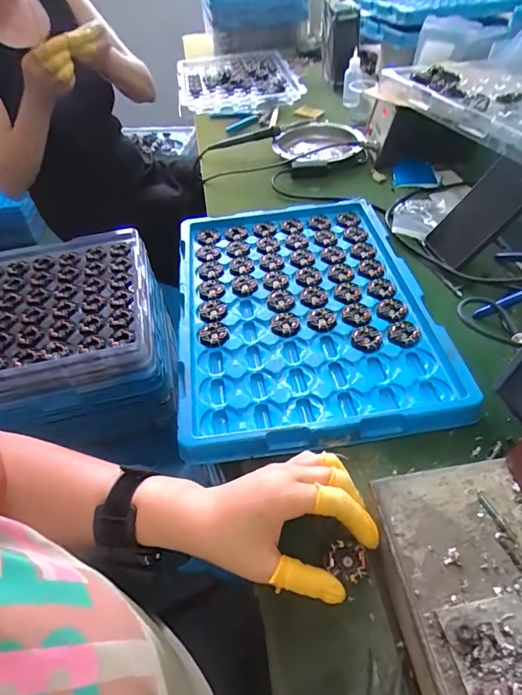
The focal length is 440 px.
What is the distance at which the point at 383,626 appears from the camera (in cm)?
29.6

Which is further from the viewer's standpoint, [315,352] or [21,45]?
[21,45]

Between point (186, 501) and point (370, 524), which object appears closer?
point (370, 524)

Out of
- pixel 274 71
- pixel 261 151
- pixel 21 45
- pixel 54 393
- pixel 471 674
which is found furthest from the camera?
pixel 274 71

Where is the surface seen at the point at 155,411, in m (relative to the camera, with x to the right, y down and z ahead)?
(-0.146, 0.088, 0.608)

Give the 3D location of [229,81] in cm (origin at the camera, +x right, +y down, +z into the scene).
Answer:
(-7.6, -65.0, 107.5)

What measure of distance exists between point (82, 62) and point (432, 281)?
82.7cm

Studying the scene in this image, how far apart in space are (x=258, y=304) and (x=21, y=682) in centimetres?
39.4

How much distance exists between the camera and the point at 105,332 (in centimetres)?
56.1

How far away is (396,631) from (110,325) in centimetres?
45.3

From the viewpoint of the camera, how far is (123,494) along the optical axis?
0.343 m

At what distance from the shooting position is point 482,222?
0.526 meters

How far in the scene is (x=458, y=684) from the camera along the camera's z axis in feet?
0.763

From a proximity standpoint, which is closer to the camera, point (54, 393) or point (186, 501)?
point (186, 501)

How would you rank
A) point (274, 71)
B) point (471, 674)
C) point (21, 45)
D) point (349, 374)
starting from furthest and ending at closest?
point (274, 71)
point (21, 45)
point (349, 374)
point (471, 674)

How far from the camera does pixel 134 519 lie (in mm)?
330

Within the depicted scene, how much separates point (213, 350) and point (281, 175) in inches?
15.86

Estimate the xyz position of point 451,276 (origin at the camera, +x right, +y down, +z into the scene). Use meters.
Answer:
(0.233, -0.087, 0.536)

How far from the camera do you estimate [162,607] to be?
0.416m

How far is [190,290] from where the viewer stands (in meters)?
0.526

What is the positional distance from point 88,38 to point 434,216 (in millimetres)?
696

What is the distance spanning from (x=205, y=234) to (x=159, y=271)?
61.1 centimetres

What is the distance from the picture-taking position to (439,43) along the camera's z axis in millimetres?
855
